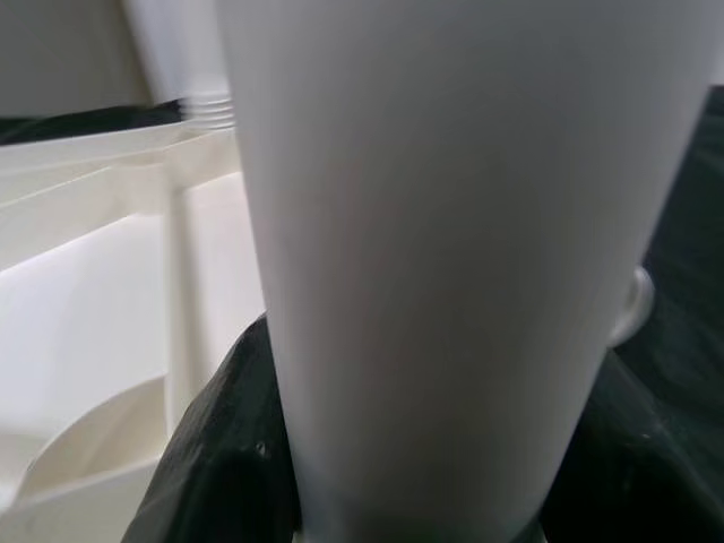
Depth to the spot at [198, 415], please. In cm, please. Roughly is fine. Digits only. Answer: 6
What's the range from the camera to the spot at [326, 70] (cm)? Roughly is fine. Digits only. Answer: 5
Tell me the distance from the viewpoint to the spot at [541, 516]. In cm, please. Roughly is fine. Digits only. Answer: 6
